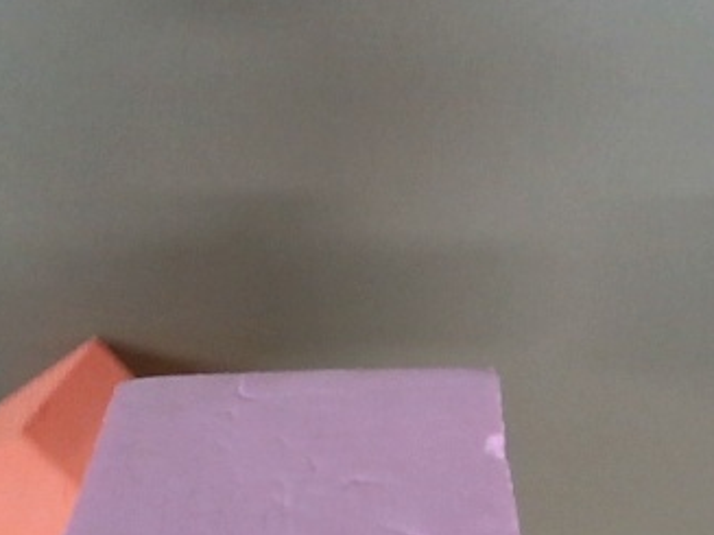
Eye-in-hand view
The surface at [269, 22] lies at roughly 259mm from the camera.
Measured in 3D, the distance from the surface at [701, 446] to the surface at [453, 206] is 129mm.
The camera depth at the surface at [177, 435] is 130mm.
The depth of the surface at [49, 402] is 284mm.
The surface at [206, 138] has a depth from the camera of 279mm.
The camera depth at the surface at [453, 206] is 275mm.
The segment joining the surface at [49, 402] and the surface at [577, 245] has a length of 183mm.
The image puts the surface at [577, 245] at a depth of 275mm.
